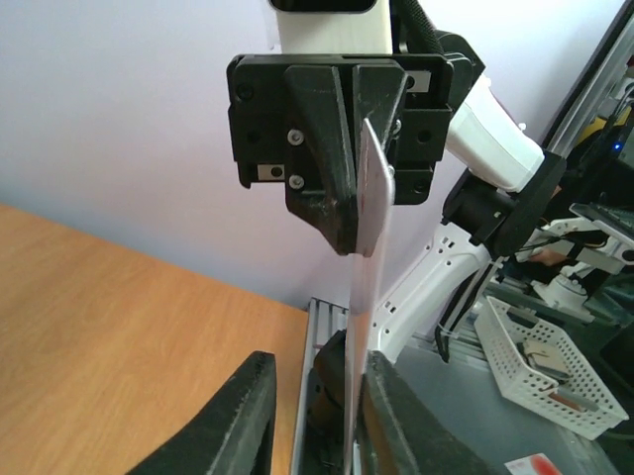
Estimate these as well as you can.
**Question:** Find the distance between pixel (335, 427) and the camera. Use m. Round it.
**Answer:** 0.51 meters from the camera.

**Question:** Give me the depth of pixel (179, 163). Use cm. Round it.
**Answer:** The depth is 72 centimeters.

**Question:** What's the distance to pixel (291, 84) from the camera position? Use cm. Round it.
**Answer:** It's about 15 centimeters away.

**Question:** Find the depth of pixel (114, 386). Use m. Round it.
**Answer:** About 0.49 meters.

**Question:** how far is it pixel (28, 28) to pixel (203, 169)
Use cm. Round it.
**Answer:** About 36 centimeters.

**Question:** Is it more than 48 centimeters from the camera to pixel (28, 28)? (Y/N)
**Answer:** Y

